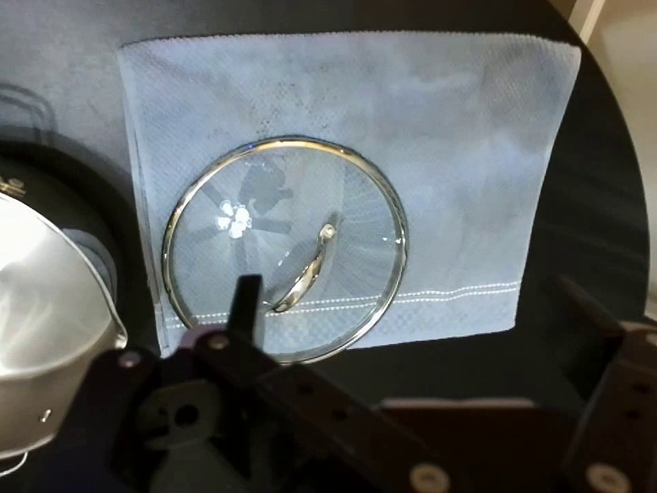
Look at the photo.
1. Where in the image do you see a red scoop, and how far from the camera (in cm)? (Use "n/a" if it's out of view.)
n/a
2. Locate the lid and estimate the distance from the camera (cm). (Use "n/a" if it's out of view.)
(278, 257), 52.4 cm
